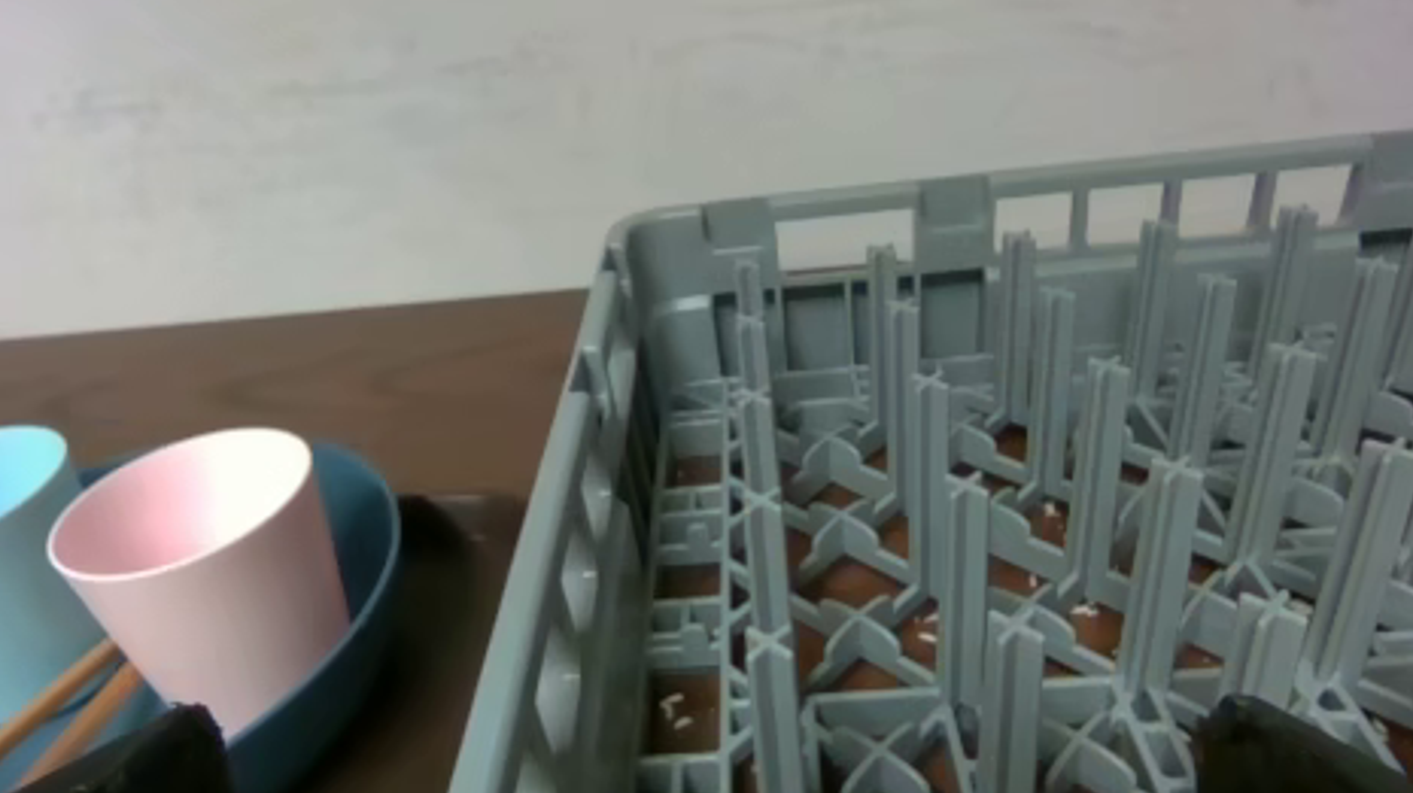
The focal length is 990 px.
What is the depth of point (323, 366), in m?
0.58
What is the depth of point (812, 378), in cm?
44.8
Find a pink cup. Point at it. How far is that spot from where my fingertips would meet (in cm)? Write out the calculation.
Where the fingertips would meet: pixel (690, 789), depth ≈ 9.5 cm
Pink cup: pixel (186, 609), depth ≈ 25.9 cm
Ahead = object depth - fingertip depth = 25.9 - 9.5 = 16.4 cm
Right of the fingertips ≈ -13.3 cm
Down from the fingertips ≈ 1.3 cm
Distance = √(ahead² + right² + down²) = √(16.4² + (-13.3)² + 1.3²) = 21.2 cm
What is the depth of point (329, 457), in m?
0.36
